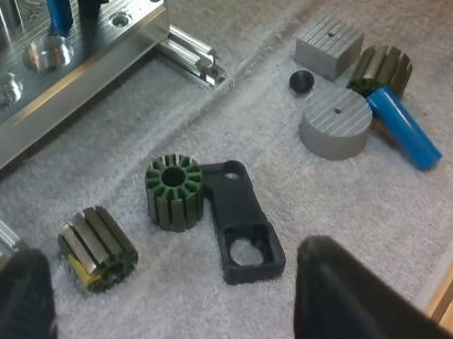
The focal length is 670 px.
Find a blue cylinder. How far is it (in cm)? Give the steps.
Position in the image: (388, 107)
Opposite edges: (374, 92), (433, 166)
Apparent size = √((433 − 374)² + (166 − 92)²) = 95 px
Actual size ≈ 6.4 cm
Depth = focal length × actual size ÷ apparent size = 670 × 6.4 ÷ 95 = 45.1 cm
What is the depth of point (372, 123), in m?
0.510
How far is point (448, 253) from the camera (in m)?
0.435
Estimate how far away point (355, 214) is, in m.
0.459
